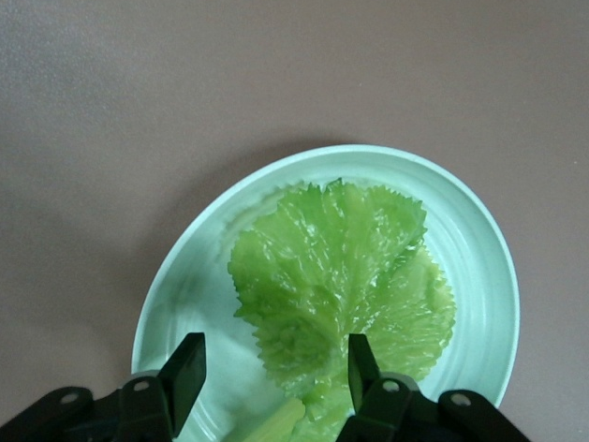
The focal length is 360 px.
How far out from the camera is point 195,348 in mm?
143

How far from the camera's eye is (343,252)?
166 mm

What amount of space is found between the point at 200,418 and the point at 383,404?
0.10 metres

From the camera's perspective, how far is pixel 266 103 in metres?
0.17

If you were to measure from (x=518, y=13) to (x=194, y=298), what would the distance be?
0.24 meters

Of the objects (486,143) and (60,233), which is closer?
(60,233)

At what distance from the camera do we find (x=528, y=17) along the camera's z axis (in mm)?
209

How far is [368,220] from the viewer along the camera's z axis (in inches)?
6.64

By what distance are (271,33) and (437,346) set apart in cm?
17.6

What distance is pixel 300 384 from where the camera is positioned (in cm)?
16.7

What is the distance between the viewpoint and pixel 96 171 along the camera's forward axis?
158 millimetres

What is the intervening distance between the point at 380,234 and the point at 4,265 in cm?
16.3

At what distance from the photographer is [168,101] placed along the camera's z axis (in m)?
0.16

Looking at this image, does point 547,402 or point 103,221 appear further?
point 547,402

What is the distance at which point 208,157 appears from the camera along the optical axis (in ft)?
0.56

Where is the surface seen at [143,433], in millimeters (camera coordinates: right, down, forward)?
(-36, 50, 85)

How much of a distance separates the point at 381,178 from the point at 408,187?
15mm

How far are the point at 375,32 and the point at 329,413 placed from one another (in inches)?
7.55

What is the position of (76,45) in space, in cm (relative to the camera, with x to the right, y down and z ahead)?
(-9.0, -7.3, 15.1)

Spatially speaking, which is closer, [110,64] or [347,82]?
[110,64]

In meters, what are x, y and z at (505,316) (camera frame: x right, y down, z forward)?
(0.115, 0.052, 0.194)

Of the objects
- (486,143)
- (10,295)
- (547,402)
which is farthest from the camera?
(547,402)

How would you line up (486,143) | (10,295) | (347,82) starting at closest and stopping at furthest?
(10,295), (347,82), (486,143)
